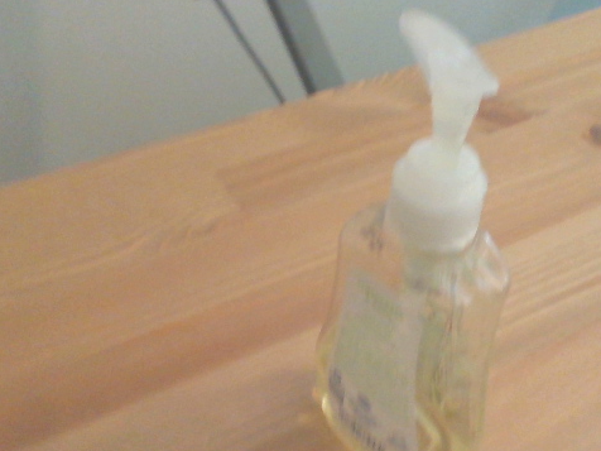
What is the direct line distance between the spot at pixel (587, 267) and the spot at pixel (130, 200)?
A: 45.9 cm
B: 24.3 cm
B
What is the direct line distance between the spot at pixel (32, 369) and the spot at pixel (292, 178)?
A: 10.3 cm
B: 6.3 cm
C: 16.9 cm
C
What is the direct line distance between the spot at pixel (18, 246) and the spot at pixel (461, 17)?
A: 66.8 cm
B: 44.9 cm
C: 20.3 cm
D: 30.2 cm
A
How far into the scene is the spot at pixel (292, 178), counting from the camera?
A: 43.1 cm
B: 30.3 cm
A
